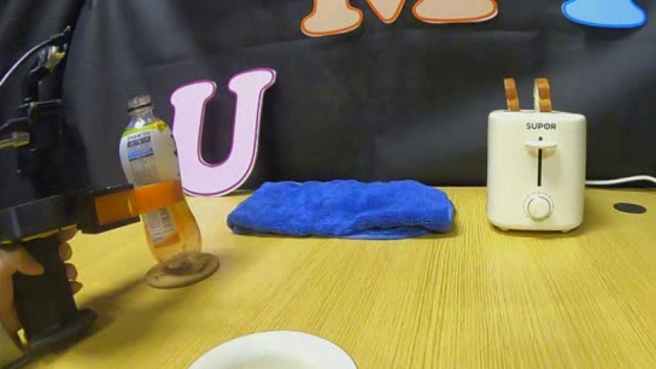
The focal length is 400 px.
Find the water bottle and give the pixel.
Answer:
(150,147)

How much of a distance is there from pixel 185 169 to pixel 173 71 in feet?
0.930

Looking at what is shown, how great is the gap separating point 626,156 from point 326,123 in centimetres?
61.6

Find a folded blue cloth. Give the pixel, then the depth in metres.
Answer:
[344, 209], 0.564 metres

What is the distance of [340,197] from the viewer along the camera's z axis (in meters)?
0.588

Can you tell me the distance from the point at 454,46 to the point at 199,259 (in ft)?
1.947

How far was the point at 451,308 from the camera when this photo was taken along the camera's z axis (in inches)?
11.83

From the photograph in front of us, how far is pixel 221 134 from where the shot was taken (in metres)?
0.900

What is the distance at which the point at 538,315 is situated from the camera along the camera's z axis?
0.262 m

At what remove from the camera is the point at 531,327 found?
0.811 ft

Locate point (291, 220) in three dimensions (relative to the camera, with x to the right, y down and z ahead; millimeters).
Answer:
(-54, 57, 558)

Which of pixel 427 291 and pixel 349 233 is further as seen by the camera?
pixel 349 233

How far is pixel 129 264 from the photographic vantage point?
49.5 cm

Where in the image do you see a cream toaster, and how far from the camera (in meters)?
(536, 170), 0.429 meters

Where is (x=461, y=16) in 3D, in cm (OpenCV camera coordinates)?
(22.4, -37.0, 63.7)

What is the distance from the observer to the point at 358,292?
35.7 centimetres

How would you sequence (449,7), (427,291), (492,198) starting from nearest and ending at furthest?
(427,291)
(492,198)
(449,7)

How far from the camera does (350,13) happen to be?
0.697m

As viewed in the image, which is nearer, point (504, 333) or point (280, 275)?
point (504, 333)

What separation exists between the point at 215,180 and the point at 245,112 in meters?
0.184

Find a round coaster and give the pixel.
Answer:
[181, 270]

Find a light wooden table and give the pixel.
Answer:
[591,311]
